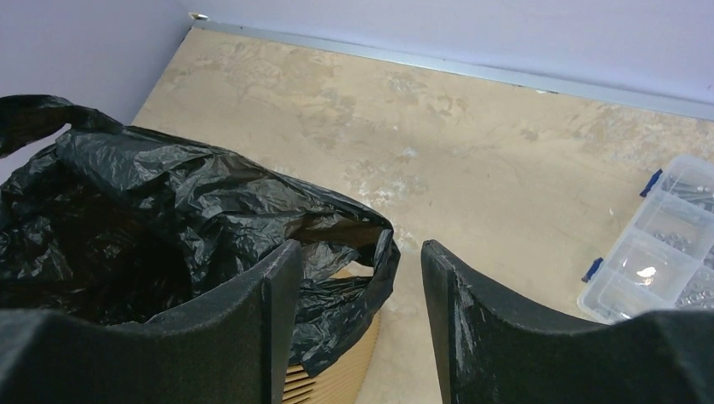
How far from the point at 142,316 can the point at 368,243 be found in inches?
10.57

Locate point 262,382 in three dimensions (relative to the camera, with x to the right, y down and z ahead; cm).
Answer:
(-2.4, 4.5, 9.2)

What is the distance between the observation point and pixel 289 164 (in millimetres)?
584

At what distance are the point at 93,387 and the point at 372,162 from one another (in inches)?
20.06

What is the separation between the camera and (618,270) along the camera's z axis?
365mm

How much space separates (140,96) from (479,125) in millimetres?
691

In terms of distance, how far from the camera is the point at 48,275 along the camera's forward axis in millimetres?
283

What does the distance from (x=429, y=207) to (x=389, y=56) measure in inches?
10.60

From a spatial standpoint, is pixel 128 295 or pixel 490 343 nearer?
pixel 490 343

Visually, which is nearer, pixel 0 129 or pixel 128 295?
pixel 0 129

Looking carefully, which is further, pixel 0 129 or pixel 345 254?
pixel 0 129

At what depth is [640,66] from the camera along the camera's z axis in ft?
1.47

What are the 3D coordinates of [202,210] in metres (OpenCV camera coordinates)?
(-0.081, 0.005, 0.196)

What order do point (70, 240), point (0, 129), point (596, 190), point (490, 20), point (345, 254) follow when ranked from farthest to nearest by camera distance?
point (490, 20) > point (596, 190) > point (70, 240) > point (0, 129) > point (345, 254)

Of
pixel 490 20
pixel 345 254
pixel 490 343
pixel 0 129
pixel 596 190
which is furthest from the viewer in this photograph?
pixel 490 20

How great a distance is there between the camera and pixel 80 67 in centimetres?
67.4

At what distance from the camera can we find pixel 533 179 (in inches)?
18.20

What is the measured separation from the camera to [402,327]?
45.0 cm

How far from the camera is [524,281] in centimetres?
42.5

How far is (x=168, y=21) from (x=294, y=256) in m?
0.85

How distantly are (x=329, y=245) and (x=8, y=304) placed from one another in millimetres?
254

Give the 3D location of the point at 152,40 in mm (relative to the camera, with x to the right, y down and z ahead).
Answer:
(-422, -334, 771)

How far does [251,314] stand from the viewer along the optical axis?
8.3 cm
